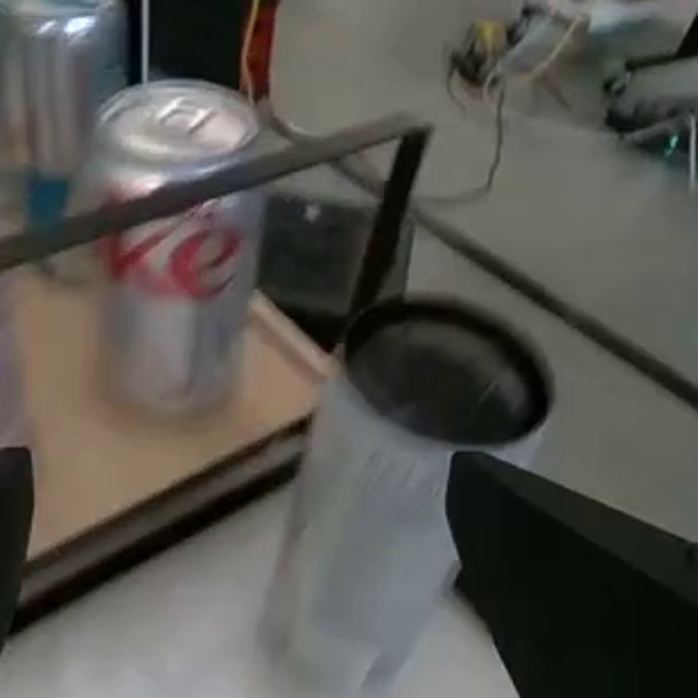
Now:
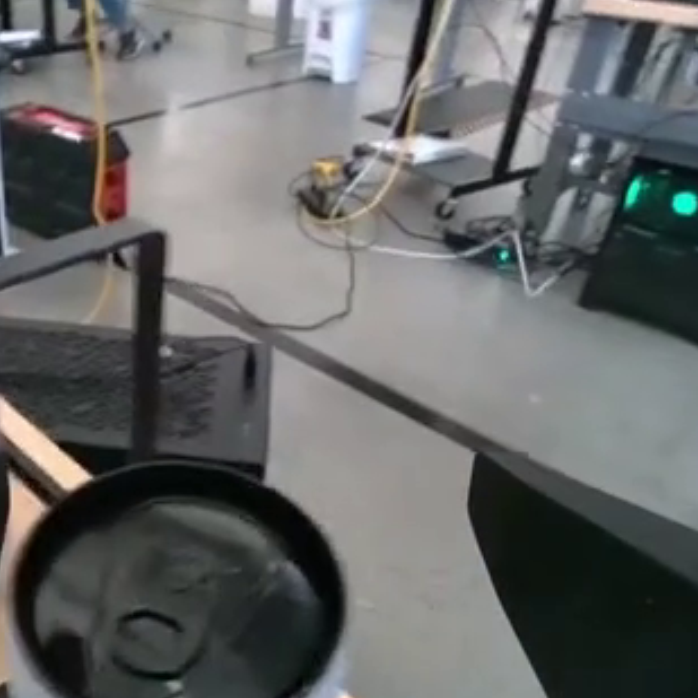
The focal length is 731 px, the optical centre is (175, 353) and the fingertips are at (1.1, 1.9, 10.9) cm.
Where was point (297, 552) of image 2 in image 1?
[516, 369]
